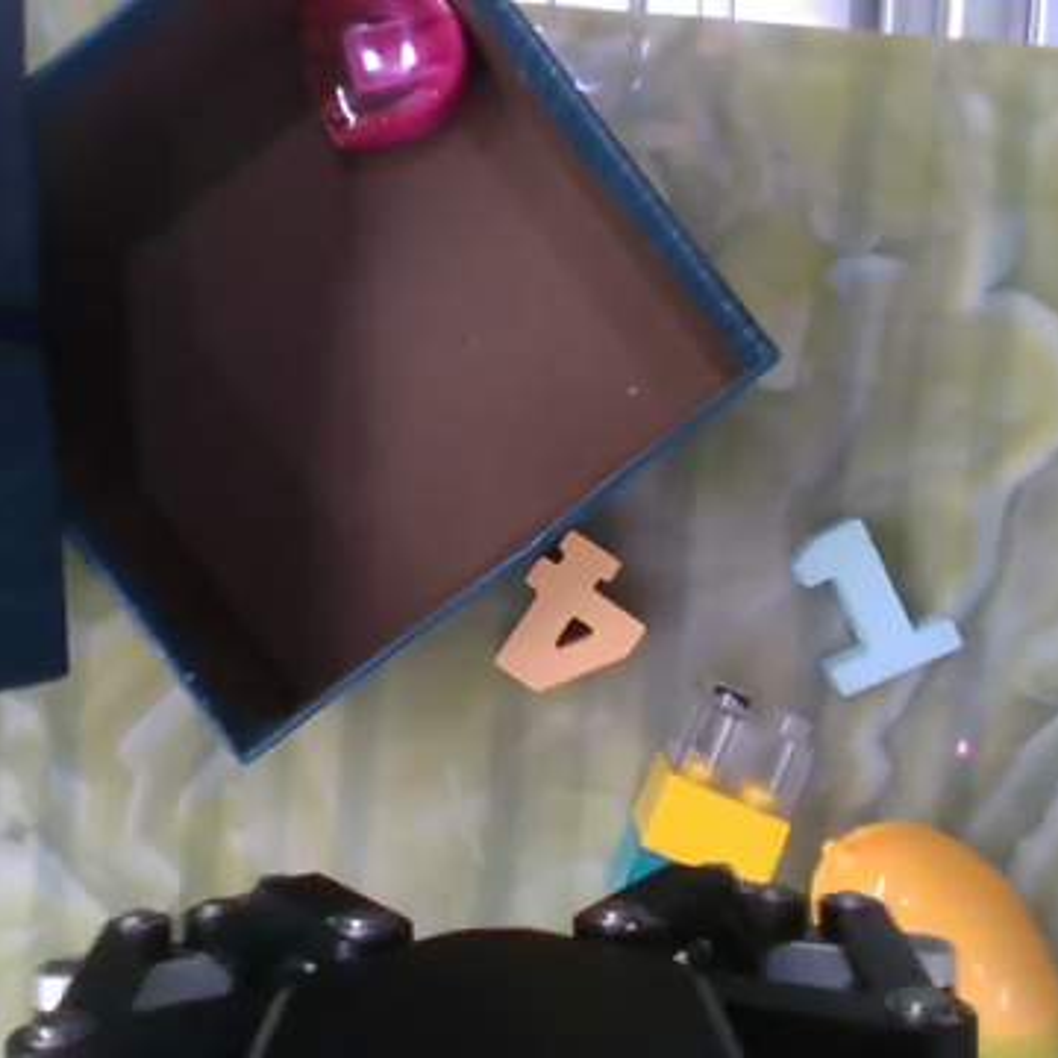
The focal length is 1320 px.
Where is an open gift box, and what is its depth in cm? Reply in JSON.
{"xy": [727, 310], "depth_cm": 27.7}
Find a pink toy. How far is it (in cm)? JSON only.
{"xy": [386, 69], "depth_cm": 33.1}
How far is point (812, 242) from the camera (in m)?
0.347
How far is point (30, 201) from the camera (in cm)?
27.9
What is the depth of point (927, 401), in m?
0.347
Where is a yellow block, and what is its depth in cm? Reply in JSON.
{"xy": [724, 800], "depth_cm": 32.0}
